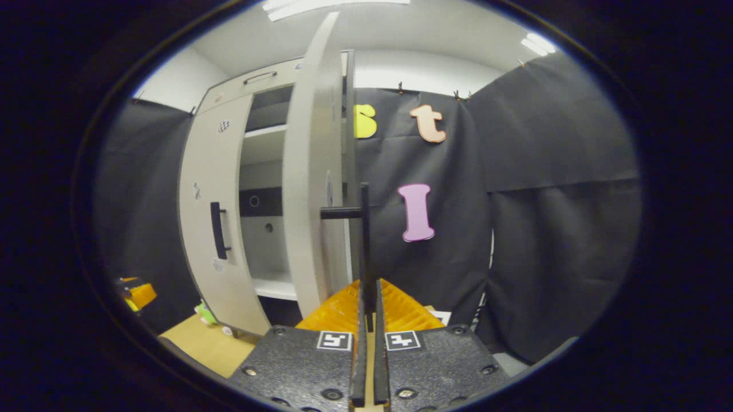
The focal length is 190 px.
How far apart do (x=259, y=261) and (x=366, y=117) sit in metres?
0.956

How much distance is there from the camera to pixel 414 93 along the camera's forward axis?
88.0 centimetres

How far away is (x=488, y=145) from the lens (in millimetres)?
799

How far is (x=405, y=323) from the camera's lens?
75 mm

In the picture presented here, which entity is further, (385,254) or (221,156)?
(385,254)

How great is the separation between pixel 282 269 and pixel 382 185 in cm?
63.0

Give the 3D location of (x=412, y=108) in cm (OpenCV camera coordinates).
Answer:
(25.2, -66.2, 87.9)

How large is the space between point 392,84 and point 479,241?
1.190 m

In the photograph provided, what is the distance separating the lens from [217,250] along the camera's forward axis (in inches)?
11.85

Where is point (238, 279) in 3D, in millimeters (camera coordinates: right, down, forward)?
(-324, 197, 345)

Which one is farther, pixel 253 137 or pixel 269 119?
pixel 269 119

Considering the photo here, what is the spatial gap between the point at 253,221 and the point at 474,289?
4.225 ft

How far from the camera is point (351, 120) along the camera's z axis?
0.327 meters

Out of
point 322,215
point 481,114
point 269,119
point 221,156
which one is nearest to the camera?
point 322,215

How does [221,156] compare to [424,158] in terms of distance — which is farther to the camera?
[424,158]

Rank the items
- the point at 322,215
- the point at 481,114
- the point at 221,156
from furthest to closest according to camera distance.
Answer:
the point at 481,114 → the point at 221,156 → the point at 322,215

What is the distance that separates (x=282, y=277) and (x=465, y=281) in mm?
998

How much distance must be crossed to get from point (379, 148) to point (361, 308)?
3.014 ft

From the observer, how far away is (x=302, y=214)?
0.304ft

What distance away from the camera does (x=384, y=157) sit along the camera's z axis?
35.30 inches

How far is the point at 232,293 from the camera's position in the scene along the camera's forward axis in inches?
13.68

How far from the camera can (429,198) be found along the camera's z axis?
0.883 meters

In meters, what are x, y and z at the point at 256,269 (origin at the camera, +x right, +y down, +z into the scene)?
(-0.462, 0.279, 0.622)
